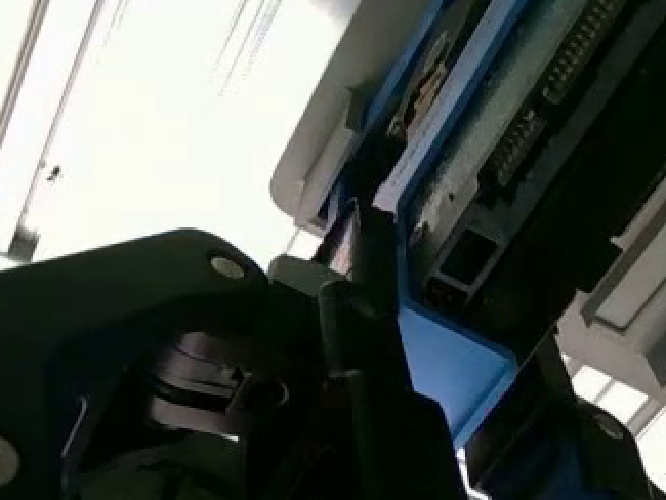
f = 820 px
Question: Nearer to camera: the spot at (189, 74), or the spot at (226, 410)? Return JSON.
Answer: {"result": "spot at (226, 410)"}

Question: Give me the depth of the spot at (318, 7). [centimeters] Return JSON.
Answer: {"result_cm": 25.6}

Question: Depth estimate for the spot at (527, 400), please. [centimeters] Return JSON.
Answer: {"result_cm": 13.0}

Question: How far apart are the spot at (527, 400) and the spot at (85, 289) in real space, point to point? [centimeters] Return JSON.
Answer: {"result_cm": 7.3}

